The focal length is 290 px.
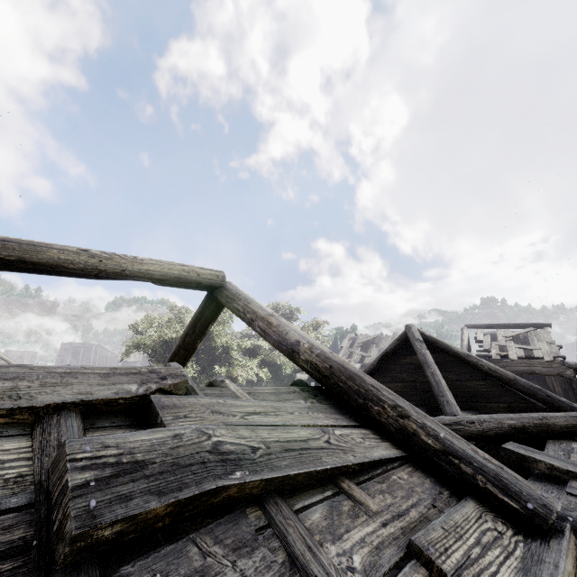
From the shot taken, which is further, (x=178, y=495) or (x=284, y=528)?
(x=284, y=528)

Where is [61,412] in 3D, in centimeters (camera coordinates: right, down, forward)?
(-126, 69, 160)

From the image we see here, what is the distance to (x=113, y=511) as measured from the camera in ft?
3.29

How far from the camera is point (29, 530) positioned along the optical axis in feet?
3.49

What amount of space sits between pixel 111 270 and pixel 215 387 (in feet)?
9.29

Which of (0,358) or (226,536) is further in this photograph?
(0,358)

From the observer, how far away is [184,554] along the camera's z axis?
1.10m

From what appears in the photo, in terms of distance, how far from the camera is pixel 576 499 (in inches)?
100

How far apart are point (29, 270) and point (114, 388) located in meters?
3.14

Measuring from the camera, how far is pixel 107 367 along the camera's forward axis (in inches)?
82.0

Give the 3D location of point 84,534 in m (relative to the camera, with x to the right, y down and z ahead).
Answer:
(-0.65, 0.78, 0.92)

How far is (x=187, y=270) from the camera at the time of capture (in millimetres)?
5098

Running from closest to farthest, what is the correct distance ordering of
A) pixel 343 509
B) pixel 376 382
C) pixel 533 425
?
pixel 343 509 → pixel 376 382 → pixel 533 425

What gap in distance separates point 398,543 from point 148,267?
180 inches

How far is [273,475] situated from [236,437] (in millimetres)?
310

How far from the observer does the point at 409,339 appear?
11336 mm

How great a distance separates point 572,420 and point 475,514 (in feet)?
15.6

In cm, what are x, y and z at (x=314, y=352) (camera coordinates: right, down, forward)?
(33, 81, 369)

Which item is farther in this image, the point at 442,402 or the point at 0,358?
the point at 0,358

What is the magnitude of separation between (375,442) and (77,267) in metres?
4.38

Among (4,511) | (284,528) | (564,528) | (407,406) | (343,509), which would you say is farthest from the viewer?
(407,406)

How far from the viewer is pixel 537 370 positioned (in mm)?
15891

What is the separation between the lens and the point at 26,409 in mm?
1501
